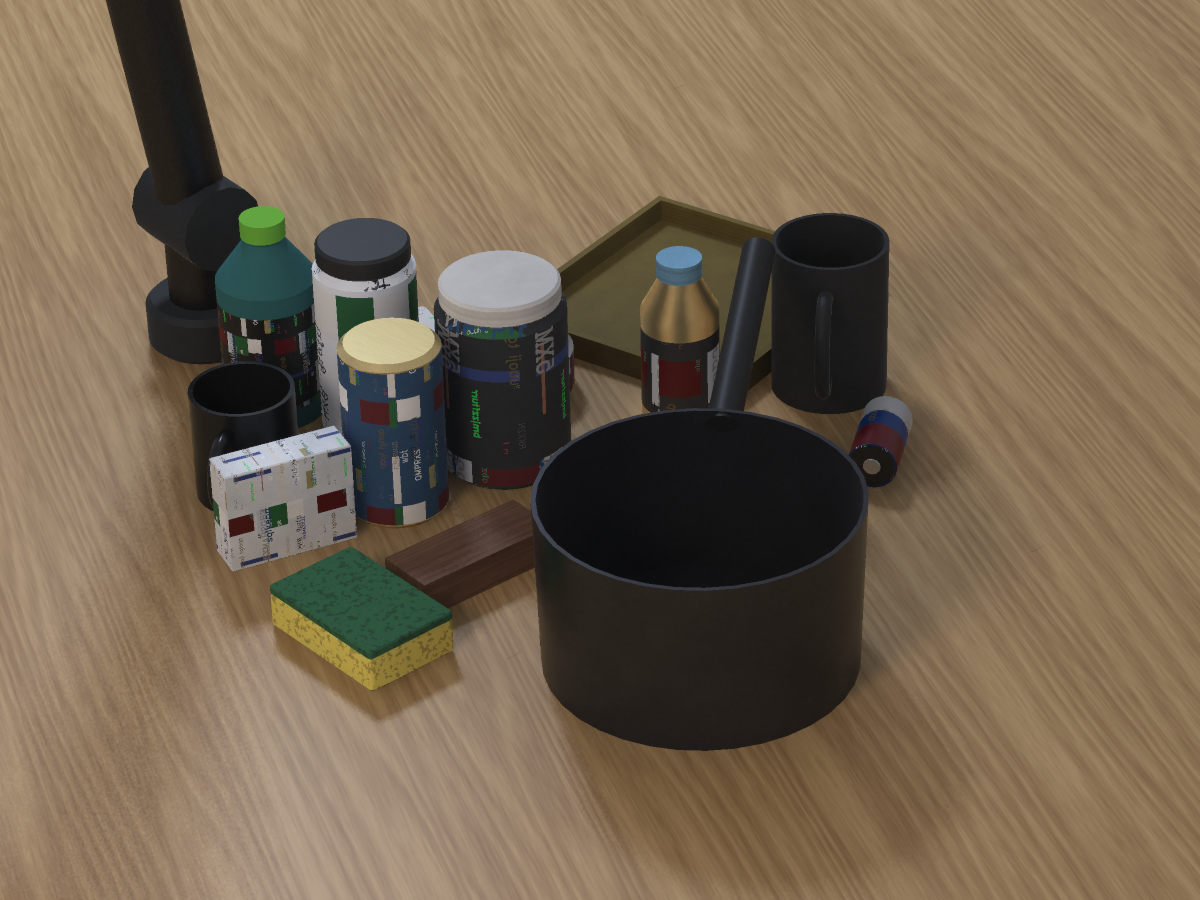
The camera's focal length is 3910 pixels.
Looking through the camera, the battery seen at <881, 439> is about 8.3 feet away.
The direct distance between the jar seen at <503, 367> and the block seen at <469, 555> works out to 0.4 feet.
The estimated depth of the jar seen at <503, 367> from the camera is 8.1 feet.
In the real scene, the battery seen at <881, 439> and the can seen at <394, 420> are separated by 1.0 feet, point to point.
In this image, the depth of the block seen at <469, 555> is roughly 8.0 feet.
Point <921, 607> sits 7.9 feet from the camera.
